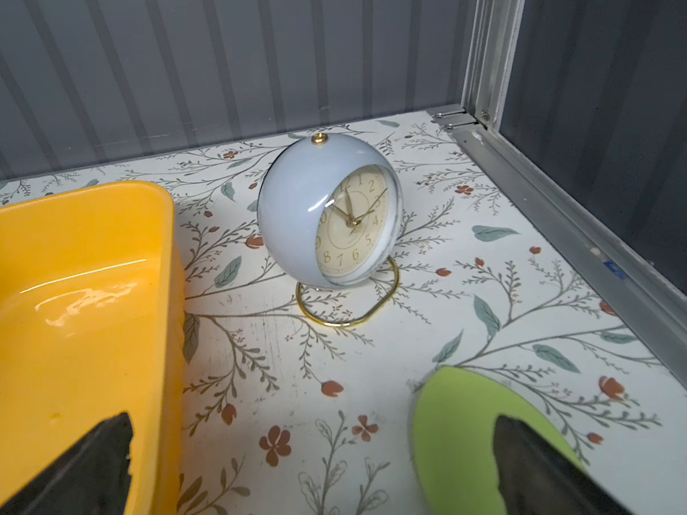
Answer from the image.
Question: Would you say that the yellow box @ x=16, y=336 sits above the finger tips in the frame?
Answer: yes

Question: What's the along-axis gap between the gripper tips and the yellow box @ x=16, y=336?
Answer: approximately 12.9 centimetres

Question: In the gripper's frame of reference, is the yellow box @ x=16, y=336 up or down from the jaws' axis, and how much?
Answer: down by 8.7 centimetres

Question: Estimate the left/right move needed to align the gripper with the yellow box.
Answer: left by 19.9 centimetres

